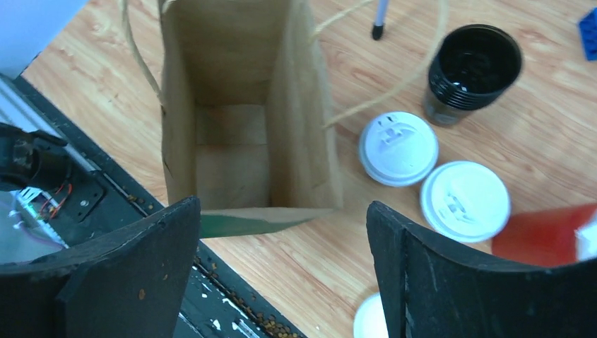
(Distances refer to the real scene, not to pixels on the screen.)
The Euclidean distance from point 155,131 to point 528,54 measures 60.6 centimeters.
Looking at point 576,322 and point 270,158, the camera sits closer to point 576,322.
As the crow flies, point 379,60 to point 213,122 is 28.3 centimeters.
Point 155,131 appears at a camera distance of 52.2 centimeters.
